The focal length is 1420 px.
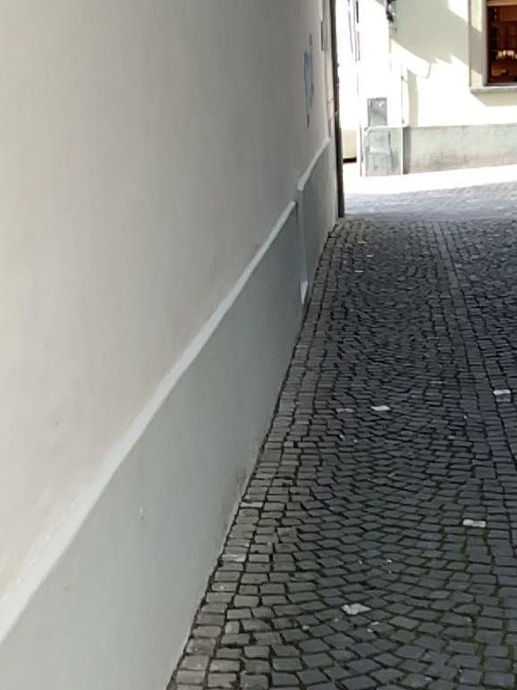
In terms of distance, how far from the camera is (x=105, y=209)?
3.24m

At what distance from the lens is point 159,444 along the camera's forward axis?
144 inches

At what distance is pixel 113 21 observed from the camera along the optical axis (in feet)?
11.0

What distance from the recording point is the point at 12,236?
2497mm

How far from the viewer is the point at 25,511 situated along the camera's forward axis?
2.51 m

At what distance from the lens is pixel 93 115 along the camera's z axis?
10.2 ft

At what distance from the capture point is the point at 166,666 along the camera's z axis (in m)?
3.58

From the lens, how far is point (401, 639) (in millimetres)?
3885
